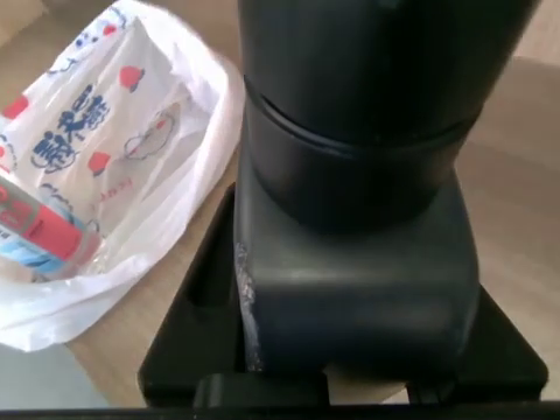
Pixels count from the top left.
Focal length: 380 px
For this photo, is the spot at pixel (130, 215) or the spot at pixel (432, 229) closer to the camera?
A) the spot at pixel (432, 229) B) the spot at pixel (130, 215)
Answer: A) the spot at pixel (432, 229)
Find the depth of the spot at pixel (132, 344).
A) 0.160 meters B) 0.449 meters C) 0.318 meters D) 0.225 meters
Answer: C) 0.318 meters
Please tell me the depth of the spot at pixel (377, 253) as seen from the camera.
A) 0.041 meters B) 0.026 meters C) 0.067 meters D) 0.108 meters
Answer: C) 0.067 meters
which one is more distant the spot at pixel (61, 232) or the spot at pixel (270, 180)
A) the spot at pixel (270, 180) B) the spot at pixel (61, 232)
Answer: B) the spot at pixel (61, 232)
